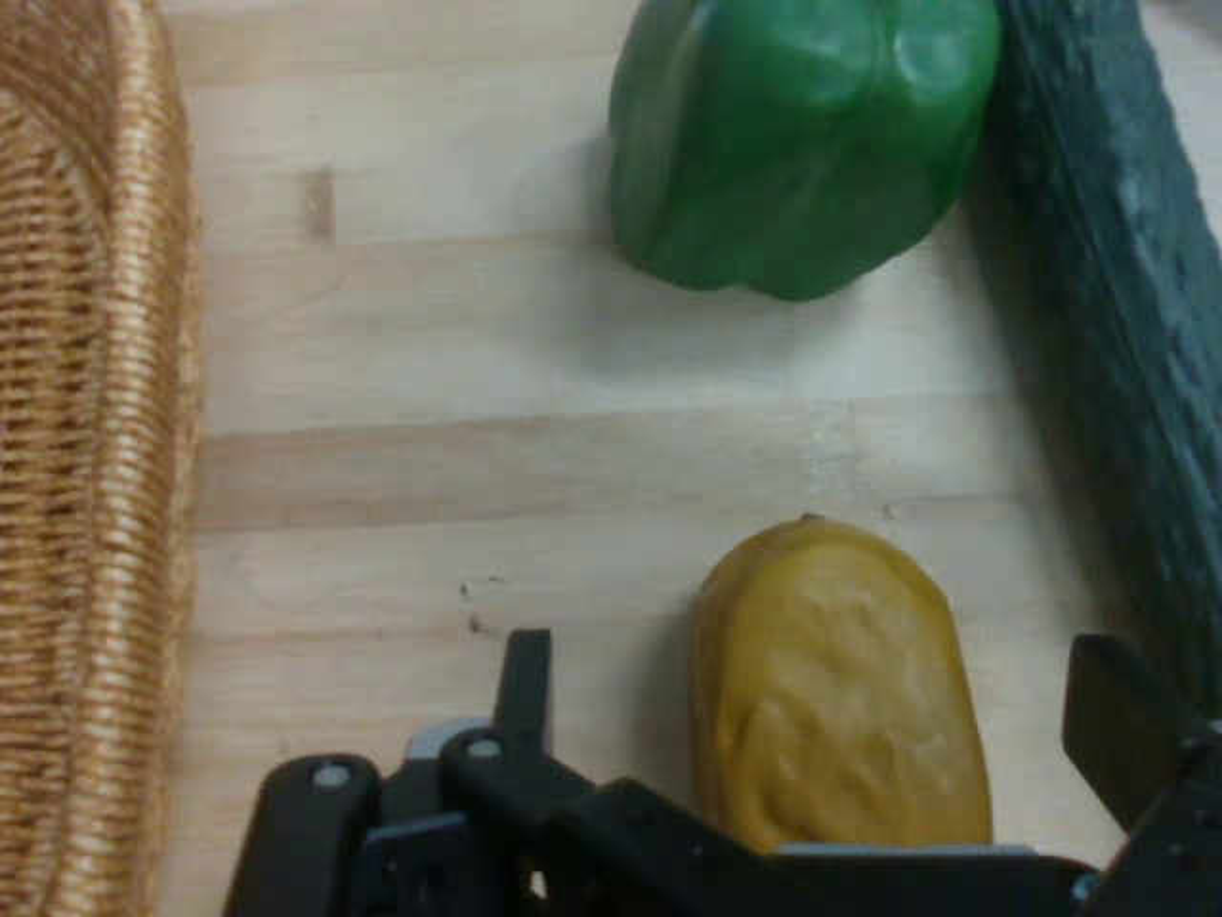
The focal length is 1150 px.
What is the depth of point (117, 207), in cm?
20.9
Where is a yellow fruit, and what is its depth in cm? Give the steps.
Pixel: (833, 717)
Edge pixels: (692, 687), (965, 677)
Span in the image = sqrt((965 - 692)^2 + (687 - 677)^2) = 273 px
Actual span: about 4.9 cm
Distance = focal length * actual span / span in the image = 1150 * 4.9 / 273 = 20.6 cm
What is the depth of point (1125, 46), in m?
0.23
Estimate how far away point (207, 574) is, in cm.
26.7
